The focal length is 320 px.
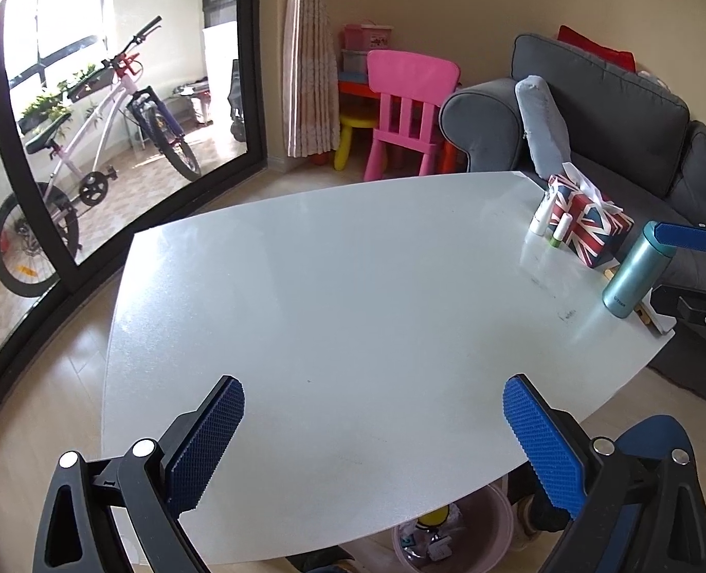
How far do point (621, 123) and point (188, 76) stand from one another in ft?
8.996

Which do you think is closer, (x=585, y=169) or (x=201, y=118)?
(x=585, y=169)

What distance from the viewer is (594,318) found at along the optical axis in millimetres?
375

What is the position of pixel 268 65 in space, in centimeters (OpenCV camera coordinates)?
(-40.4, -100.8, 115.2)

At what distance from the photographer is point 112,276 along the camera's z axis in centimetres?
109.1

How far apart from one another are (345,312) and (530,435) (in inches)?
12.15

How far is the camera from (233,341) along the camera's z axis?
1.153 feet

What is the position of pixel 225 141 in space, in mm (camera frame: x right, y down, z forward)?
(-854, -958, 1822)

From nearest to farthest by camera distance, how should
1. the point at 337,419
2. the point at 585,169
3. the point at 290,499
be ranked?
1. the point at 290,499
2. the point at 337,419
3. the point at 585,169

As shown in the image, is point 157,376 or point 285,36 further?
point 285,36

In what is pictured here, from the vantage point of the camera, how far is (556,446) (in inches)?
2.59

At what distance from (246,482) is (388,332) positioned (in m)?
0.228

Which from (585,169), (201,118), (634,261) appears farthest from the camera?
(201,118)

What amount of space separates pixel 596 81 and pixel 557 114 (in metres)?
0.316

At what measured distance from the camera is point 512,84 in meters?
0.812

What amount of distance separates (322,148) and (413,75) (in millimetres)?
574

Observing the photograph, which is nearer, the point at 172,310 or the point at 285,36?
the point at 172,310

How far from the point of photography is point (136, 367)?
318mm

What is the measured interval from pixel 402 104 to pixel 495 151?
538 mm

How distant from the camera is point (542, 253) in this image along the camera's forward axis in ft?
1.537

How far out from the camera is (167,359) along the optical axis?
329 millimetres

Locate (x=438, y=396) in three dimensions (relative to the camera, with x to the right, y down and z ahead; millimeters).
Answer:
(88, 116, 308)

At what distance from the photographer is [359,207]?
21.07 inches
